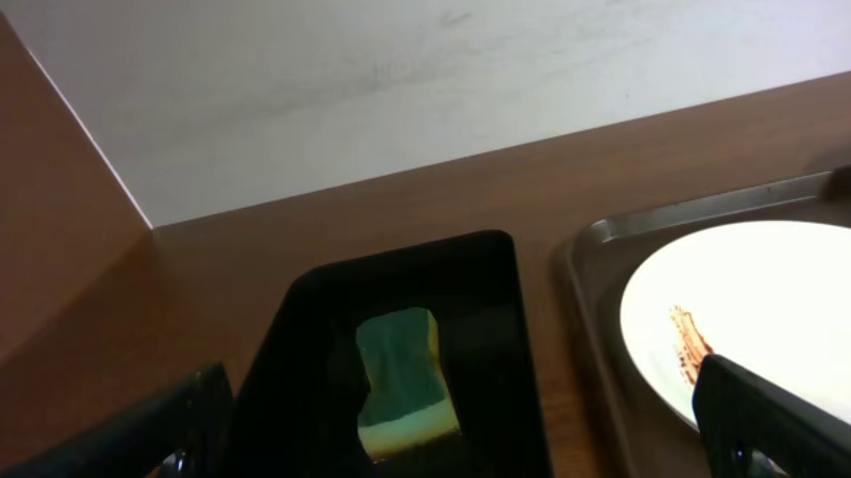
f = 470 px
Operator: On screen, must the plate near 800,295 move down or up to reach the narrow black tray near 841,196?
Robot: up
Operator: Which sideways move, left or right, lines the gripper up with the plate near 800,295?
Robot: right
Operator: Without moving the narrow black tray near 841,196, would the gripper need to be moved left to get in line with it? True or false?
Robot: false
